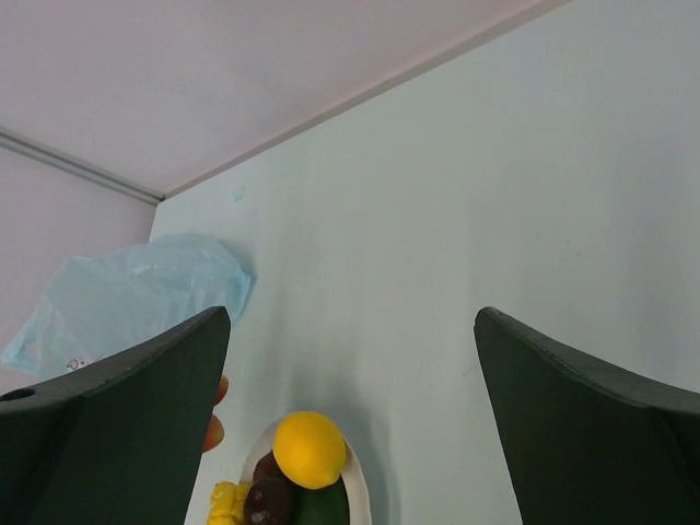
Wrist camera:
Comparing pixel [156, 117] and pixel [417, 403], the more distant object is pixel [156, 117].
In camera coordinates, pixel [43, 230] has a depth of 91.7cm.
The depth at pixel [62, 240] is 94.4cm.
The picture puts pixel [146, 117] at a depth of 79.1cm.
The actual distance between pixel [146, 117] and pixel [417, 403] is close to 70.8cm.
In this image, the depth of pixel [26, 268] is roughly 88.6cm.
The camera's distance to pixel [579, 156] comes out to 41.1cm.
